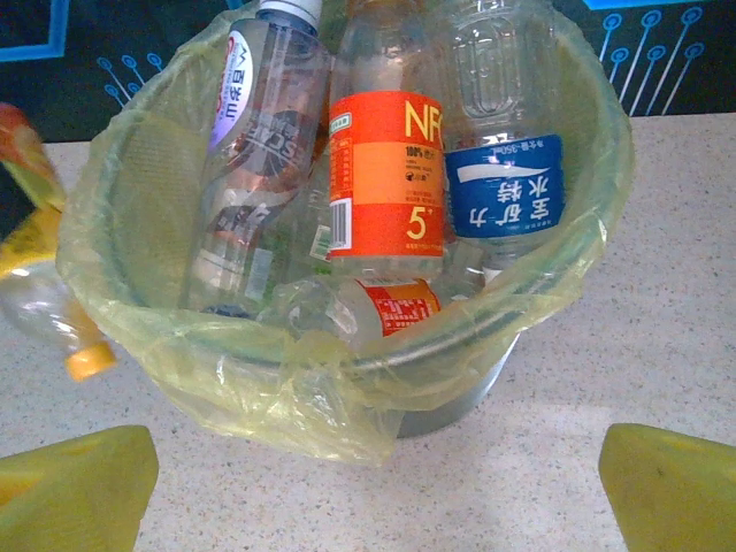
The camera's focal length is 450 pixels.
Work out how far the thin bag at x=286, y=391 is from the bin at x=385, y=171. (in m)
Answer:
approximately 0.108 metres
Work out how far pixel x=150, y=45 is from pixel x=470, y=23. (in m)
Answer:
approximately 0.485 metres
Work out how far pixel x=370, y=224 is from pixel x=7, y=304. (in m)
Answer:
approximately 0.278 metres
Work out how far pixel x=475, y=453 is from pixel x=543, y=30. (in m)
Answer:
approximately 0.330 metres
Of the thin bag at x=286, y=391 and the bin at x=385, y=171, which lies nearer to the camera?
Answer:
the thin bag
Pixel x=543, y=30 is how far from the camera in m?
Answer:
approximately 0.229 metres
What depth does the camera see pixel x=150, y=45 at in m?
Answer:
approximately 0.550 metres
